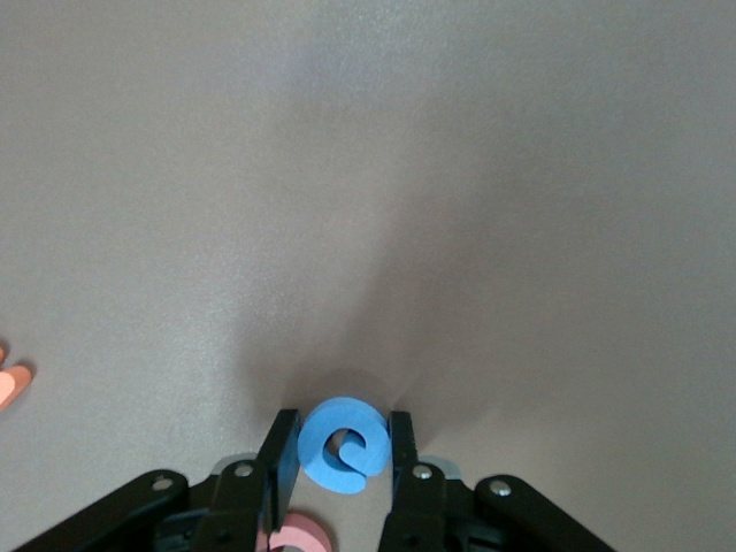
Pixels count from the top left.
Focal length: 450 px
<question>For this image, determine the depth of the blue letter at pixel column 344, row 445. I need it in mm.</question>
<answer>149 mm</answer>
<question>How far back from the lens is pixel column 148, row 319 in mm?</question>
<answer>151 mm</answer>
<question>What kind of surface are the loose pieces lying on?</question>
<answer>They are lying on a plain, smooth greyish-beige surface.</answer>
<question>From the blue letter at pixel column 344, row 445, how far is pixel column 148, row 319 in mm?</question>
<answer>79 mm</answer>
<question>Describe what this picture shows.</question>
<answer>A black two-fingered gripper holds a curled blue letter-shaped piece over a plain surface, with a pink piece partly hidden below it and an orange piece at the left edge.</answer>
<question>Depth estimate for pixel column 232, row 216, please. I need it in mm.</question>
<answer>147 mm</answer>
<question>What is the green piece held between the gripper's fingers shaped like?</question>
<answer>The piece between the fingers is blue, not green, and it is shaped like a curled letter G or e.</answer>
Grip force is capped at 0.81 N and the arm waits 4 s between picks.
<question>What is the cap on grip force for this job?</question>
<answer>The grip force is capped at 0.81 N.</answer>
